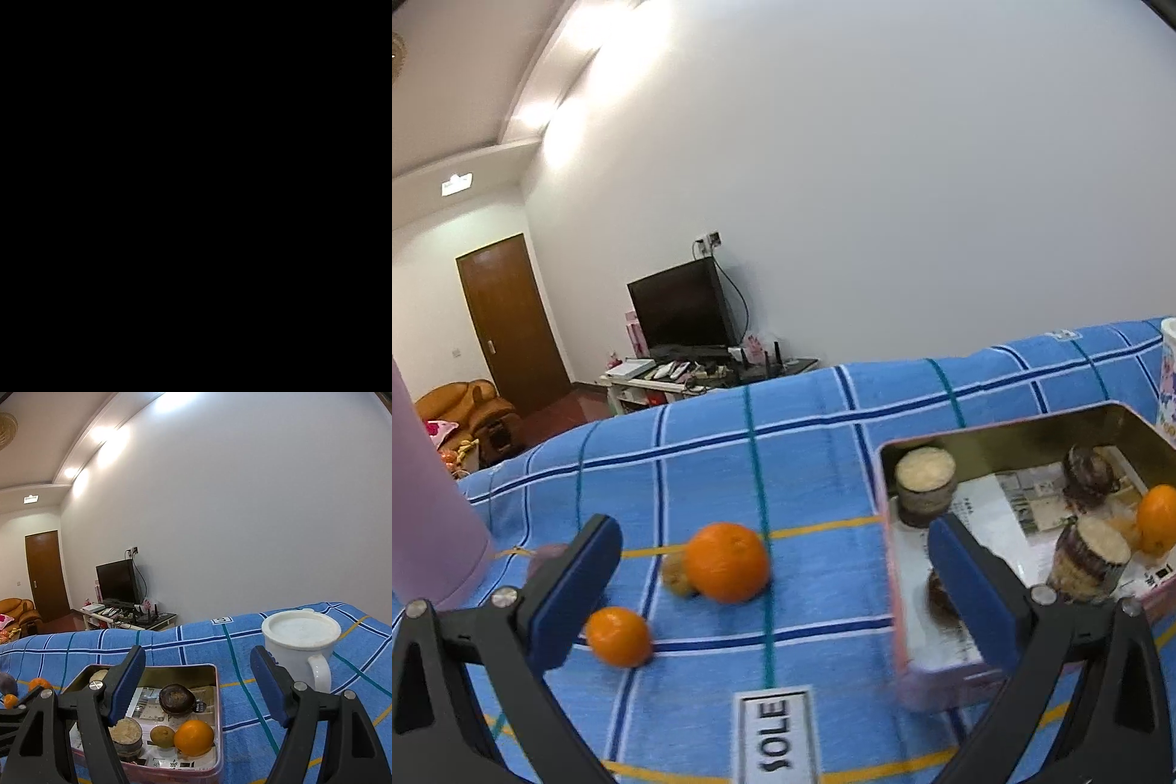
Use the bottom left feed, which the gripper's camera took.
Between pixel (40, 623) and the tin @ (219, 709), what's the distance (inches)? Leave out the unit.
141

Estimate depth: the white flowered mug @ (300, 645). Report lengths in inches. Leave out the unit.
6

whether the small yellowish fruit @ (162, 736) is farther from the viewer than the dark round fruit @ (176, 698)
Nope.

